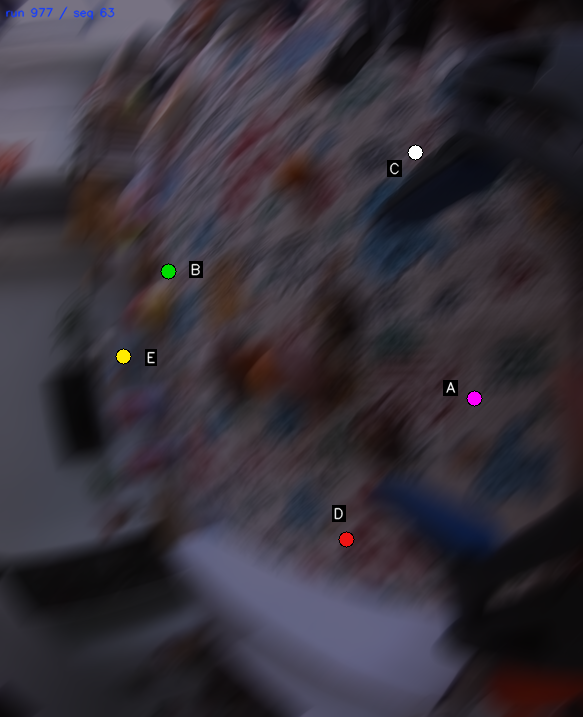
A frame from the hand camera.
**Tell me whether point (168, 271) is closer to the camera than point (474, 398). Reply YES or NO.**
NO

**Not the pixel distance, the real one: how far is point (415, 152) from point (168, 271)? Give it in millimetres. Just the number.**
451

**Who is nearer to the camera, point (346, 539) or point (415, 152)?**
point (415, 152)

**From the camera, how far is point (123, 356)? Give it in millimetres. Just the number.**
518

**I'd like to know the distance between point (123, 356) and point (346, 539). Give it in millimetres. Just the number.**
500

